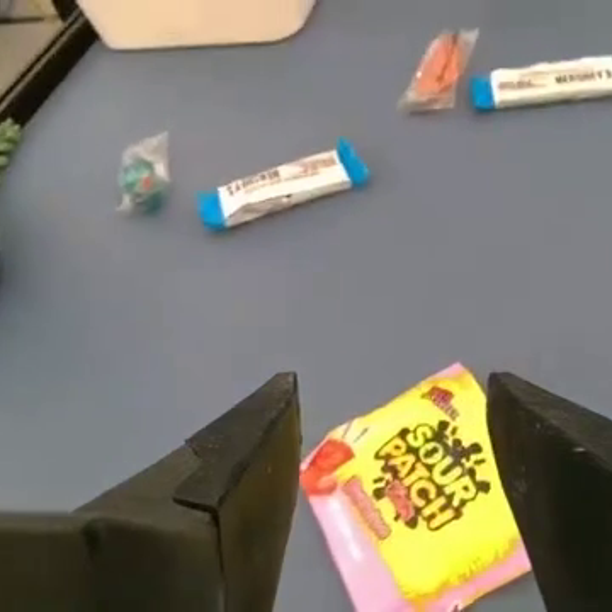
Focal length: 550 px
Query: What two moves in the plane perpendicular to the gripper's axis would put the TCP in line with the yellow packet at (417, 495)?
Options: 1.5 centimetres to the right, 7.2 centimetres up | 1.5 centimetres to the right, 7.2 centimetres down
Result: 1.5 centimetres to the right, 7.2 centimetres down
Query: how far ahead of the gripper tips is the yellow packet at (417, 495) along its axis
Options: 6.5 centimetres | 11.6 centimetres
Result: 6.5 centimetres
